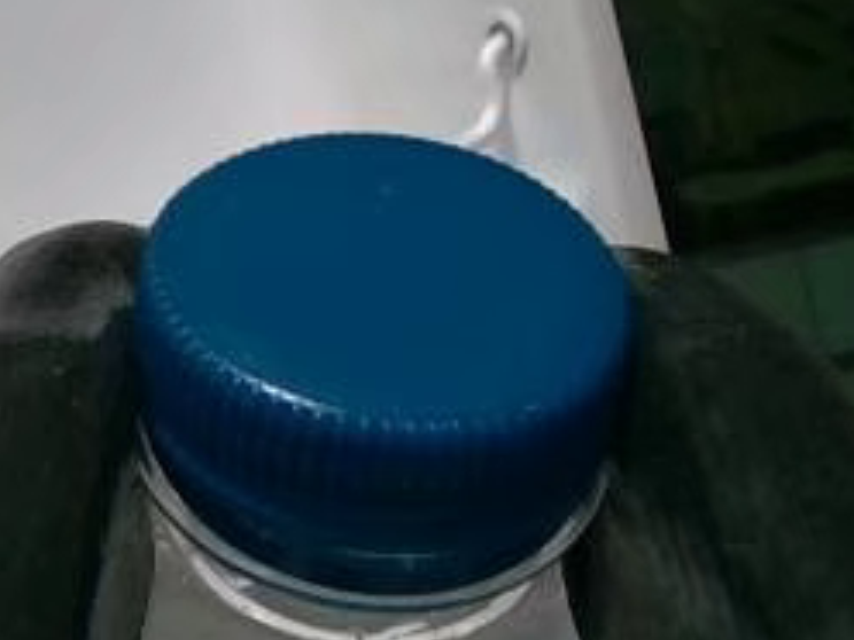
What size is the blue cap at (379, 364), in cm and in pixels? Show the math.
Actual size ≈ 2.6 cm
Edge pixels: (142, 364), (621, 364)
Size in pixels = 621 - 142 = 479 px
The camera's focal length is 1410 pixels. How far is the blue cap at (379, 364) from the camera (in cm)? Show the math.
Depth = focal length · actual size / size in pixels = 1410 · 2.6 / 479 = 7.7 cm
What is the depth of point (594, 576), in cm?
8.5
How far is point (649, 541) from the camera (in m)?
0.075
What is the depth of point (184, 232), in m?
0.081
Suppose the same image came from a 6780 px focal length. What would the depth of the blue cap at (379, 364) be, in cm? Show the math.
Depth = focal length · actual size / size in pixels = 6780 · 2.6 / 479 = 36.8 cm
